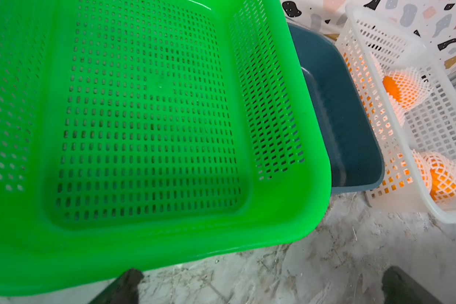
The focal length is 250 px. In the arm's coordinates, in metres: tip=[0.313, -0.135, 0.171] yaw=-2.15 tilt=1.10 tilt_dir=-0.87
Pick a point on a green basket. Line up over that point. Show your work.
Green basket: at (139, 256)
Spot straight below the gripper: (169, 294)
Offset right in the image ≈ -0.037 m
Offset up in the image ≈ 0.015 m
Image right, in the arm's axes = (cos(yaw), sin(yaw)) = (cos(-2.15), sin(-2.15)) = (-0.547, -0.837)
Image up, in the arm's axes = (-sin(yaw), cos(yaw)) = (0.837, -0.547)
Move = offset right · image right + offset up · image up = -0.037 · (-0.547, -0.837) + 0.015 · (0.837, -0.547) = (0.033, 0.023) m
New position = tip + move = (0.313, -0.135) + (0.033, 0.023) = (0.346, -0.112) m
Distance to move = √(0.033² + 0.023²) = 0.040 m
Lined up before the move (within 0.02 m)? 0.040 ≥ 0.02, so no
